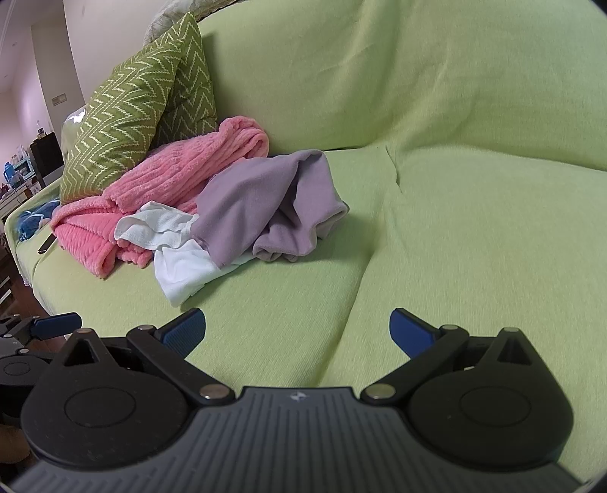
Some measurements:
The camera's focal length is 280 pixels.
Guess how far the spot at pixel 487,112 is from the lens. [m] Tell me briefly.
The camera is 0.401 m from the spot at pixel 487,112.
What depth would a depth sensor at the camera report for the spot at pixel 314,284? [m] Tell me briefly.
Around 0.295 m.
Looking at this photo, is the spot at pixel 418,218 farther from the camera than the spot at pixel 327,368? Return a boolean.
true
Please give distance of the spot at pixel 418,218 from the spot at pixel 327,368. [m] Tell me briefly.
Around 0.239 m.
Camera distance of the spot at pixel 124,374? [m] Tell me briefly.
I'd estimate 0.057 m.
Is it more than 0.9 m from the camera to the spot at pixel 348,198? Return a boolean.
false
